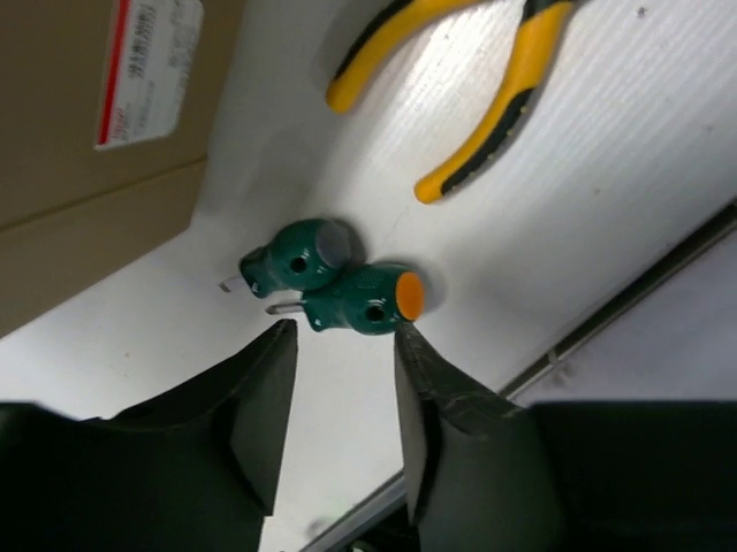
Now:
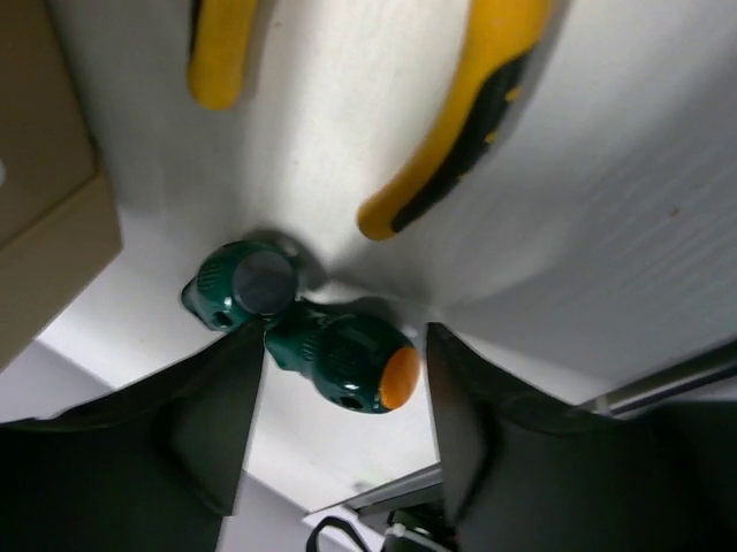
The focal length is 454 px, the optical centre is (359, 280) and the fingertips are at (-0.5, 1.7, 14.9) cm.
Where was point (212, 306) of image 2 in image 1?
[292, 255]
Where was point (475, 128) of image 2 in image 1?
[503, 124]
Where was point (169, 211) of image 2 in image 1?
[243, 204]
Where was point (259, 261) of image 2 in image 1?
[328, 228]
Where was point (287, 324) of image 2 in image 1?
[329, 284]
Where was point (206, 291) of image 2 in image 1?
[287, 243]
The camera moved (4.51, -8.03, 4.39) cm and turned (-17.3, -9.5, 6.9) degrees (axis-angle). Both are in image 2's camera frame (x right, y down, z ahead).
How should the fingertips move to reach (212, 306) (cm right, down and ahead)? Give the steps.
Same point in image 1: (292, 255)
Lens distortion: small
With the camera's turn undone = (292, 255) rotated by (17.3, 9.5, -6.9) degrees = (355, 116)
Shift in y = 116 - 306 = -190 px
Pixels from centre = 116 - 280 = -164 px
Depth = (focal length × move down - pixels from centre × move ahead) / shift = (454 × (-8.03) - (-164) × 4.39) / (-190) = (-3645.62 - (-719.96)) / (-190) = -2925.66 / (-190) = 15.4 cm
Right of the camera = (x - centre x) × depth / focal length = (212 - 359) × 15.4 / 454 = -5.0 cm
Down from the camera = (y - centre y) × depth / focal length = (306 - 280) × 15.4 / 454 = 0.9 cm
From the fingertips = (right, down, depth) - fingertips = (-5.0, 0.9, 15.4) - (-0.5, 1.7, 14.9) = (-4.5, -0.8, 0.5) cm
If I closed now, would that point be between the fingertips? maybe
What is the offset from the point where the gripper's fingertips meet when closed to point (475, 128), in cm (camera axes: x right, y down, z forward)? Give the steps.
Same point in image 1: (503, 124)
Lens distortion: small
With the camera's turn undone = (503, 124) rotated by (17.3, 9.5, -6.9) degrees = (593, -101)
Shift in y = -101 - 128 = -229 px
Pixels from centre = -101 - 280 = -381 px
Depth = (focal length × move down - pixels from centre × move ahead) / shift = (454 × (-8.03) - (-381) × 4.39) / (-229) = (-3645.62 - (-1672.59)) / (-229) = -1973.03 / (-229) = 8.6 cm
Right of the camera = (x - centre x) × depth / focal length = (475 - 359) × 8.6 / 454 = 2.2 cm
Down from the camera = (y - centre y) × depth / focal length = (128 - 280) × 8.6 / 454 = -2.9 cm
From the fingertips = (right, down, depth) - fingertips = (2.2, -2.9, 8.6) - (-0.5, 1.7, 14.9) = (2.7, -4.6, -6.3) cm
If I closed now, would that point be between the fingertips? no
